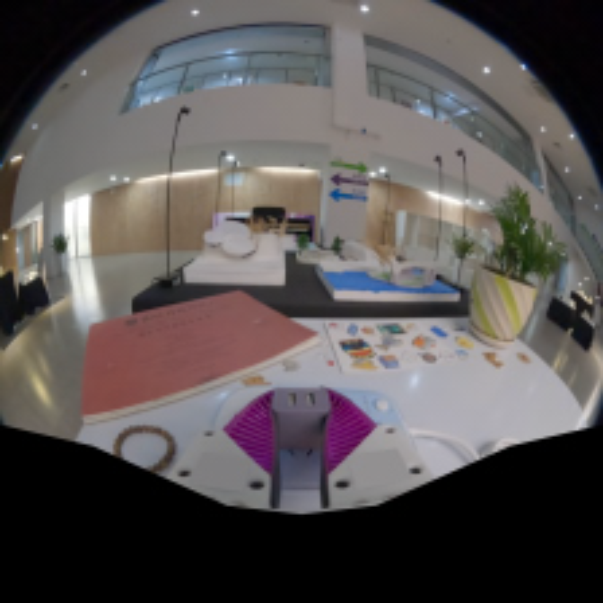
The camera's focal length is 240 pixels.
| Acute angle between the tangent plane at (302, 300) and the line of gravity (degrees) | 85 degrees |
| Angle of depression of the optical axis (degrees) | 21 degrees |
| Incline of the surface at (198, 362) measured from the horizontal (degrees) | 1 degree |
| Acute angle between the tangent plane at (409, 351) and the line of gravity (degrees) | 89 degrees |
